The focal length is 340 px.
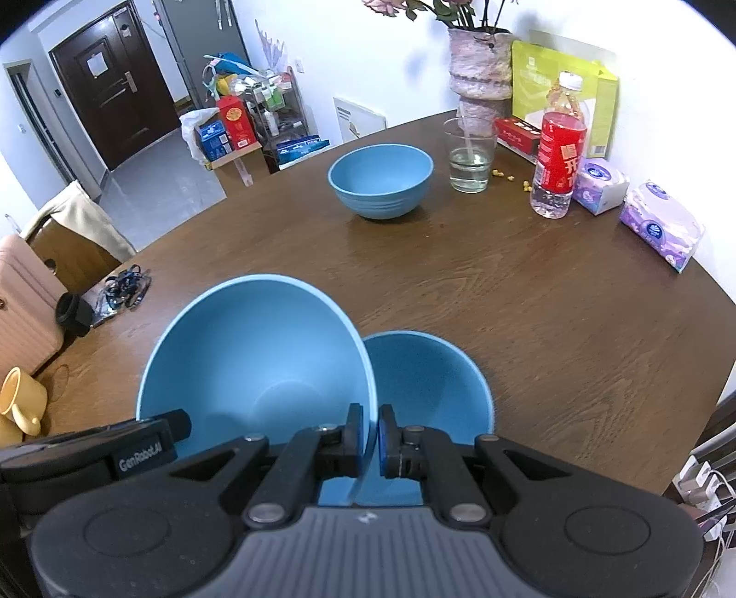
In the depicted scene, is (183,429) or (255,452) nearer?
(255,452)

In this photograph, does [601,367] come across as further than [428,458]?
Yes

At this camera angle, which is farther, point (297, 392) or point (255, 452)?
point (297, 392)

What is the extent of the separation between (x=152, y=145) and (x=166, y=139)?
0.251 m

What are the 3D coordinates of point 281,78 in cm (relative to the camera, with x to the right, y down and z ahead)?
(-51.2, -146.4, 153.7)

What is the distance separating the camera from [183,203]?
7.165 ft

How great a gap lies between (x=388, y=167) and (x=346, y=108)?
102.4 cm

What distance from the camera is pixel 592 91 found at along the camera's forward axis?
335 mm

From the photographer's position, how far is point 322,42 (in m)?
1.072

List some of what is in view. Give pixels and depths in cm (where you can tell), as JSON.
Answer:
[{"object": "smaller blue bowl", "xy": [428, 382], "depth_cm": 30.7}, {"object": "glass", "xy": [469, 157]}]

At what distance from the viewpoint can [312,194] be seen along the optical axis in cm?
56.0

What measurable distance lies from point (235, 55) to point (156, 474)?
9.243ft

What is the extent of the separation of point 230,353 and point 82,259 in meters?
0.747

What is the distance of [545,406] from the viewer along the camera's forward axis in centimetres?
30.8

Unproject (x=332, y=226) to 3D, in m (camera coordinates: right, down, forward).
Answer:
(-0.056, -0.159, 0.500)

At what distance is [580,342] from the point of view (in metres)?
0.338

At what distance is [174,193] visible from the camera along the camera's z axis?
2335 millimetres

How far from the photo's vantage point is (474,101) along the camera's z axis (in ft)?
1.794
